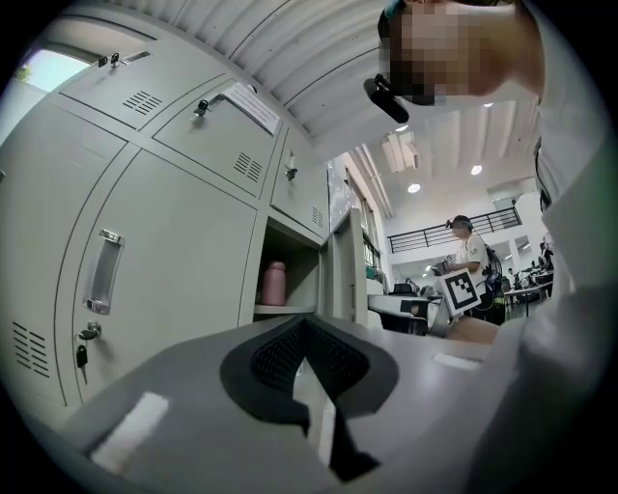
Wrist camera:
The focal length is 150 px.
<question>Is it the spot at 394,262 or the pink bottle at 274,283 that's farther from the camera?</question>
<answer>The spot at 394,262.</answer>
<question>Give me the range from the camera to the spot at 202,275. Report lengths in centimeters. Round it.</question>
<answer>21 cm.</answer>
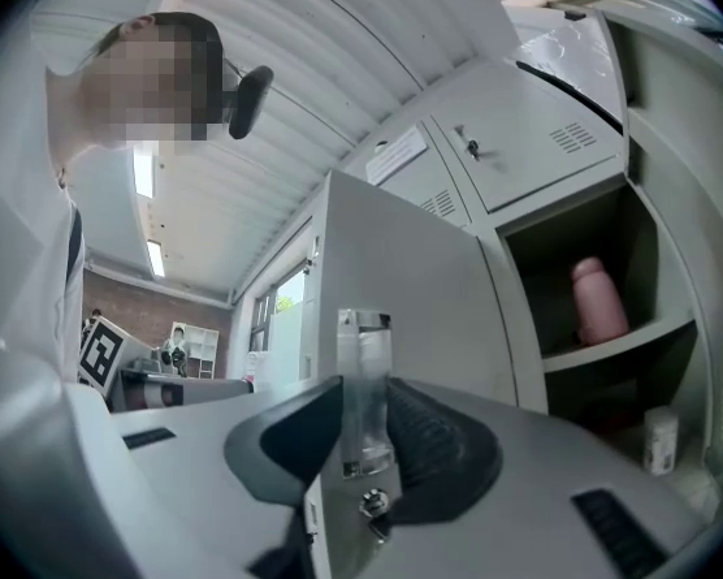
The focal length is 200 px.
<question>Is it the spot at 379,175 or the spot at 207,290 that's farther from the camera?</question>
<answer>The spot at 207,290.</answer>
<question>Give me the range from the camera to the spot at 468,180. Report lengths in centimeters. Round it.</question>
<answer>32 cm.</answer>
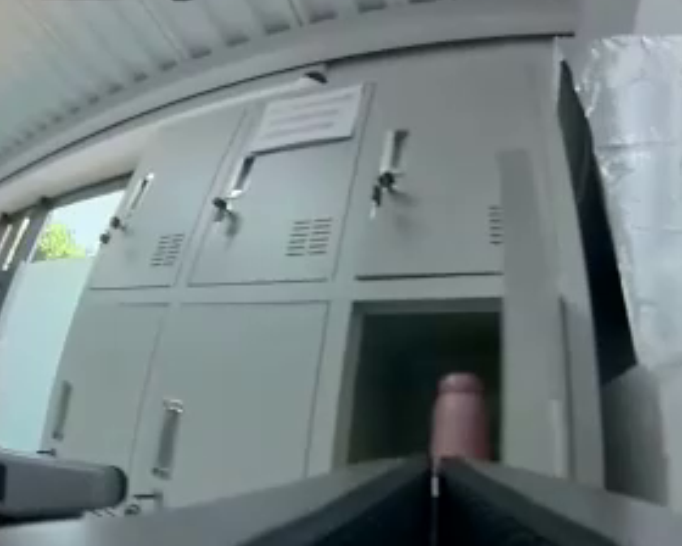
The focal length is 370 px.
<question>Is it the spot at 256,220 or the bottle at 456,410 that's farther from the camera?</question>
<answer>The spot at 256,220.</answer>
<question>Give me the range from the camera to the spot at 378,327. Report lengths in centimeters. Round it.</question>
<answer>50 cm.</answer>
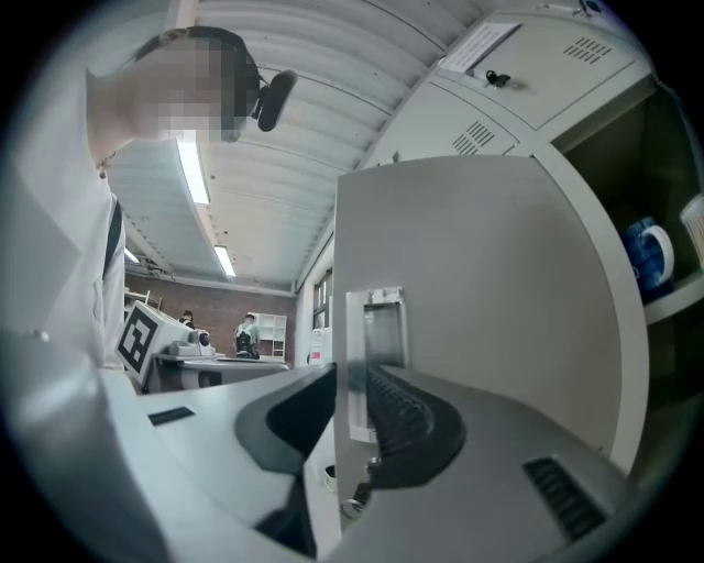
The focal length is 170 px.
<question>Is it the spot at 332,133 or the spot at 220,312 that's farther from the camera?</question>
<answer>The spot at 220,312.</answer>
<question>Give me the range from the camera to the spot at 298,138. Report lengths in centimeters. Round it.</question>
<answer>123 cm.</answer>
